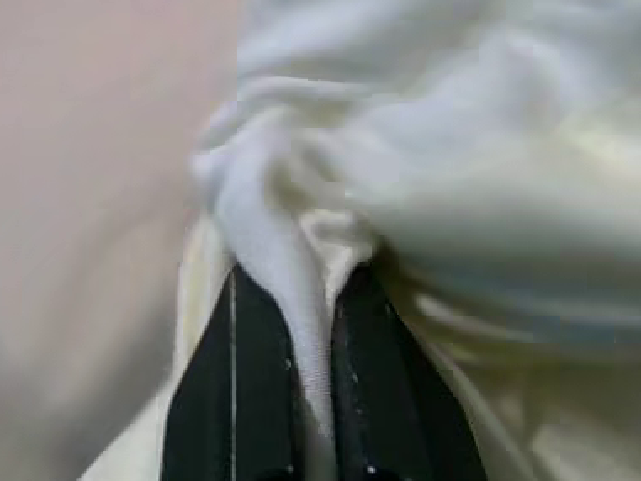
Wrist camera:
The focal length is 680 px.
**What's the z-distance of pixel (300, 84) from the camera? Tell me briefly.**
From the lens, pixel (300, 84) is about 10.5 centimeters away.

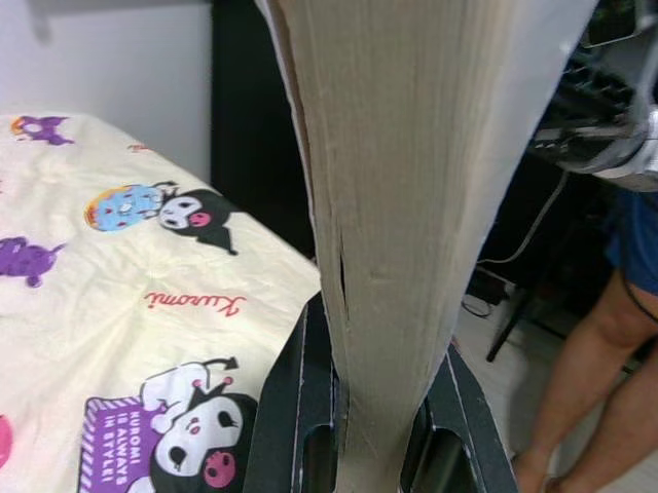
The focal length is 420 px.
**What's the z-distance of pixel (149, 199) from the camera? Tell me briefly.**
From the lens, pixel (149, 199) is about 71.9 centimeters away.

